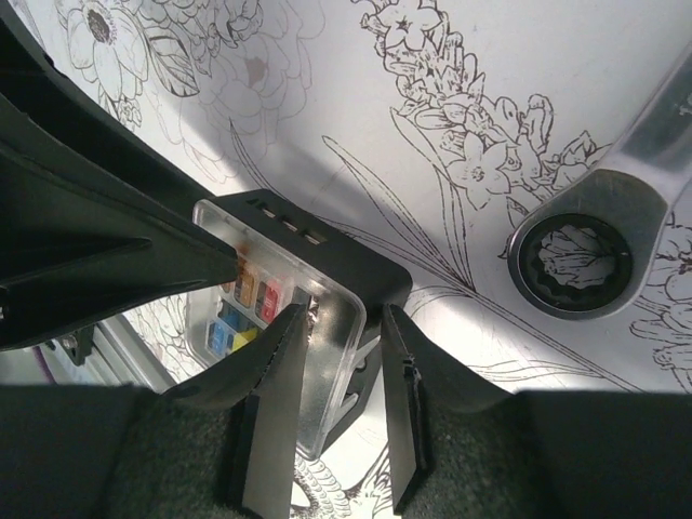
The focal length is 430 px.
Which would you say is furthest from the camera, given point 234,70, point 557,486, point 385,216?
point 234,70

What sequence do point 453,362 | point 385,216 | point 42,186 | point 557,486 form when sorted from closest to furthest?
1. point 557,486
2. point 453,362
3. point 42,186
4. point 385,216

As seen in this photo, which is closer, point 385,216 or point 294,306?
point 294,306

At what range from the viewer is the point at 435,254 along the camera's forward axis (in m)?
0.155

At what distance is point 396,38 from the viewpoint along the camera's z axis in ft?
0.461

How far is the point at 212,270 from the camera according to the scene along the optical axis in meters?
0.156

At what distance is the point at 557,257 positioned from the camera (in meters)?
0.130

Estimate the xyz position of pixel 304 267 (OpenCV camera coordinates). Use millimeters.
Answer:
(-16, 2, 151)

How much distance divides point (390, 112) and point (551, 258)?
0.239 ft

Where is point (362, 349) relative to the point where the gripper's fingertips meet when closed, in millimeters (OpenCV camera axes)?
(10, 14, 5)

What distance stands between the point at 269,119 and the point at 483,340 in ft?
0.413

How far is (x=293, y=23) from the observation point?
0.163 metres

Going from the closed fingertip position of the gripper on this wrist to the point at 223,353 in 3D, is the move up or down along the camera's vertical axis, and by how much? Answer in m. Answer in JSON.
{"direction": "down", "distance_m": 0.023}

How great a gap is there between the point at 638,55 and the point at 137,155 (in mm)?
163

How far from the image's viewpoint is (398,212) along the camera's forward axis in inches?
6.25

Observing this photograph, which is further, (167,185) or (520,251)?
(167,185)

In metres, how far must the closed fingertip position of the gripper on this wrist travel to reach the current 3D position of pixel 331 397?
0.034

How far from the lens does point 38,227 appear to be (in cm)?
12.3

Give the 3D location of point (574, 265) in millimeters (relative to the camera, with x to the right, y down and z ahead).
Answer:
(68, 1, 128)

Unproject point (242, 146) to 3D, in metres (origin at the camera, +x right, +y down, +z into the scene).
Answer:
(-0.050, -0.054, 0.197)

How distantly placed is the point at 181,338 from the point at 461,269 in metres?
0.208

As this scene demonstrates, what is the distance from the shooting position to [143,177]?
0.545 feet

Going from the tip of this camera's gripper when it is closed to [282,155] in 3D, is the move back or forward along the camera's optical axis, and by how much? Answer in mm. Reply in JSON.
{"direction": "forward", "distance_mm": 35}

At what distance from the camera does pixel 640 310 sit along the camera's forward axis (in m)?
0.121

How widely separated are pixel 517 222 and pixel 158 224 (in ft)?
0.377

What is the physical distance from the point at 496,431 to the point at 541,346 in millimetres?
108

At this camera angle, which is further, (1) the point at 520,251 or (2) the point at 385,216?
(2) the point at 385,216
